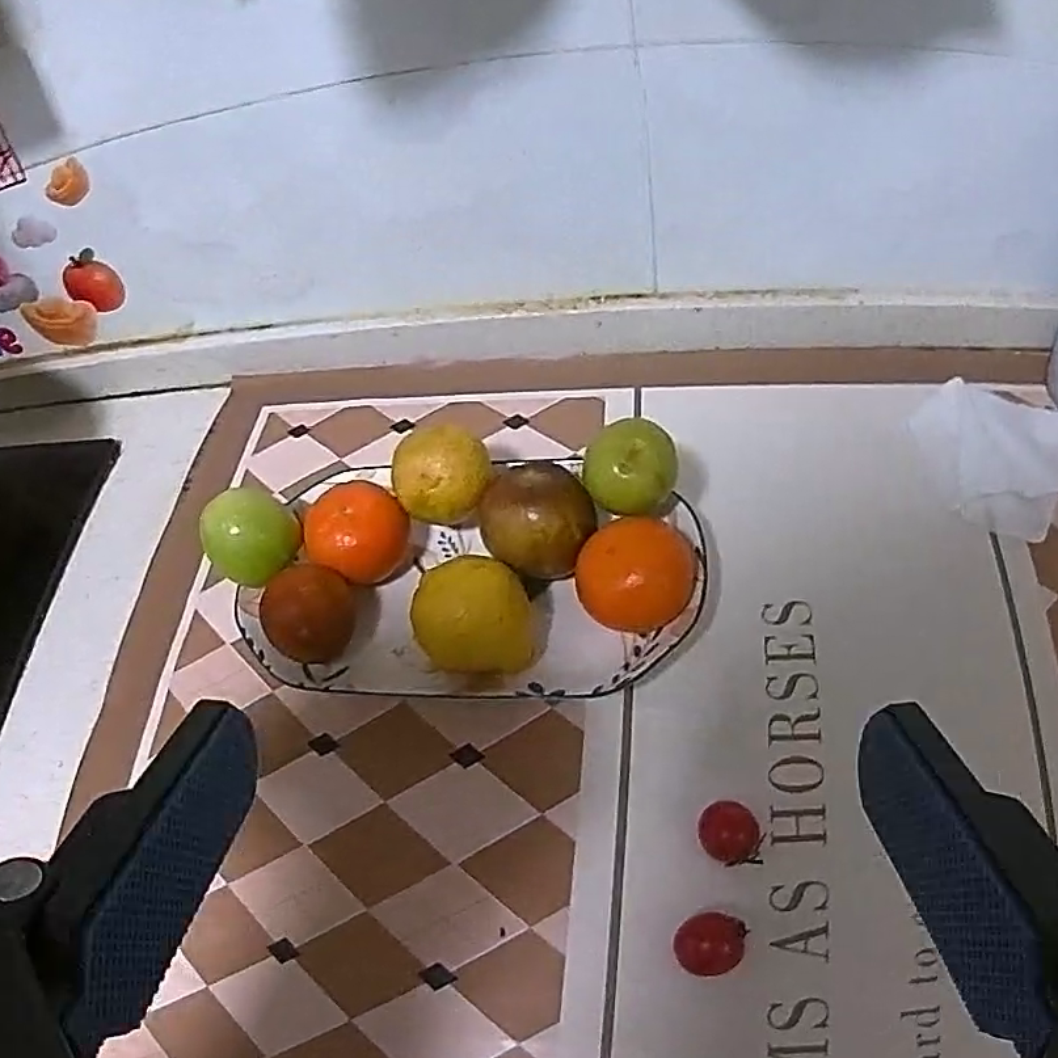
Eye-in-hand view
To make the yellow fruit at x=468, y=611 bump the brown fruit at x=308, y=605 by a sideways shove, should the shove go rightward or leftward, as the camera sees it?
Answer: leftward
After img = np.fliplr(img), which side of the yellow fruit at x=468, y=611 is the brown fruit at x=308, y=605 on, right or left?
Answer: right
